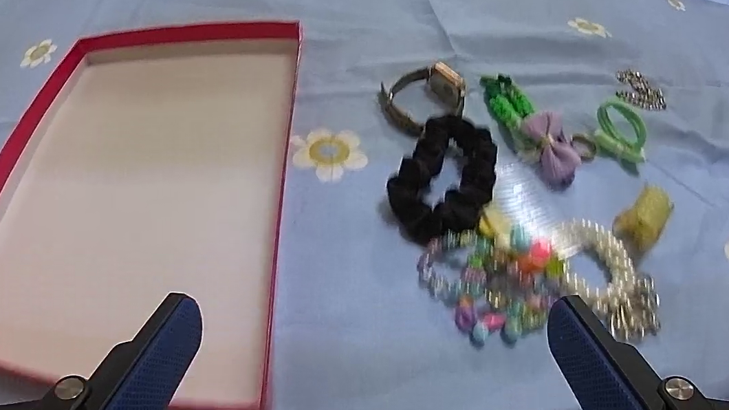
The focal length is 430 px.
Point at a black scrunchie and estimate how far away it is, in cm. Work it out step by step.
Pixel: (461, 208)
Endpoints: (403, 159), (486, 204)
Apparent size = √((486 − 403)² + (204 − 159)²) = 94 px
True size ≈ 5.3 cm
Distance from the camera = focal length × true size / apparent size = 430 × 5.3 / 94 = 24.2 cm
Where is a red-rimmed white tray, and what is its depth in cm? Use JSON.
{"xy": [136, 183], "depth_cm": 23.7}
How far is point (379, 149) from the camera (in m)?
0.270
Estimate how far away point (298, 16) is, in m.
0.365
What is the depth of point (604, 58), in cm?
37.5
